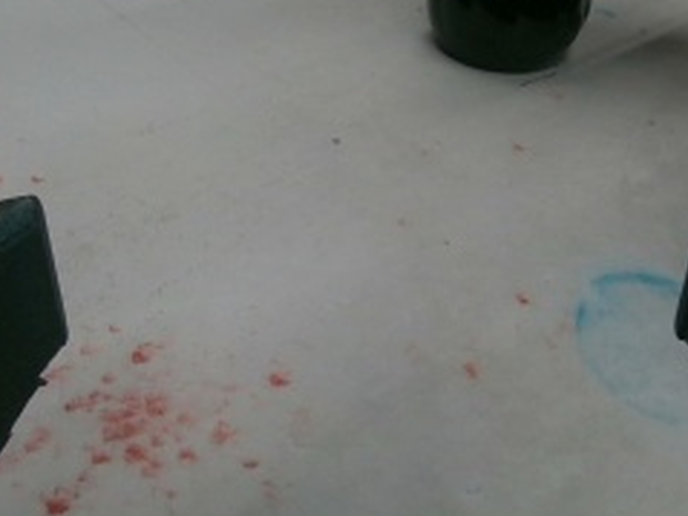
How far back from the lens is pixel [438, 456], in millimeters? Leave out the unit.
134
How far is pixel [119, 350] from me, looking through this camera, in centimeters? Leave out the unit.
14.7
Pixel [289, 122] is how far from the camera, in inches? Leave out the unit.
8.6
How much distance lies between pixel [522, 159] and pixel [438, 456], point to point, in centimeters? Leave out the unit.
11.7
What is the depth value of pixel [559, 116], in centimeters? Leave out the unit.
23.6
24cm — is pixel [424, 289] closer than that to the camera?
yes
